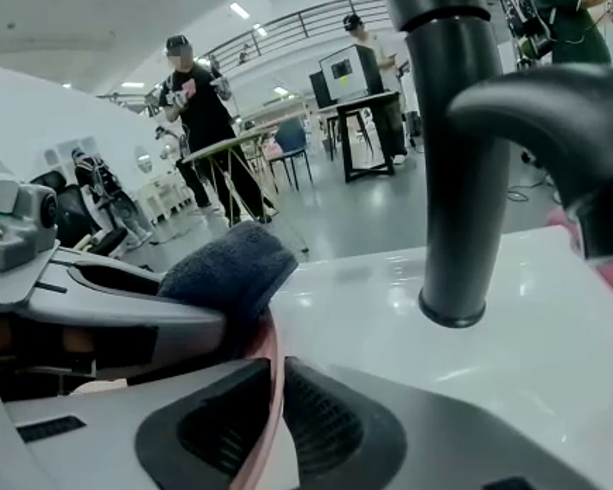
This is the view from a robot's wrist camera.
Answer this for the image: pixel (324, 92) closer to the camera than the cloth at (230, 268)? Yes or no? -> no
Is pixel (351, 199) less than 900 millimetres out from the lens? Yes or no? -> no
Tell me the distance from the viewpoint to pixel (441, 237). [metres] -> I'd estimate 0.10 metres.
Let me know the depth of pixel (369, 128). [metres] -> It's about 3.13 metres away.
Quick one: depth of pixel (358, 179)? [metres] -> Looks like 2.08 metres.
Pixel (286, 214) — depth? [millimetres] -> It's about 1771 millimetres away.
